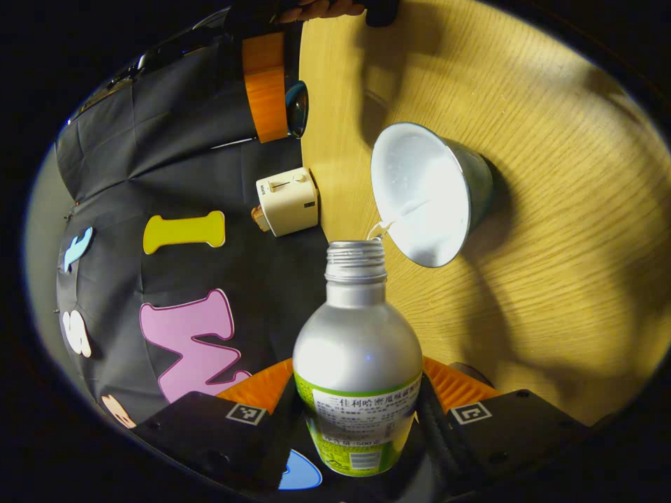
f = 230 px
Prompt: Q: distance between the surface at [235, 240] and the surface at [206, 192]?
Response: roughly 19.9 cm

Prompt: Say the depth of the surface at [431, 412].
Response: roughly 6.5 cm

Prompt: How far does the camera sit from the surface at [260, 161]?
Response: roughly 63.1 cm

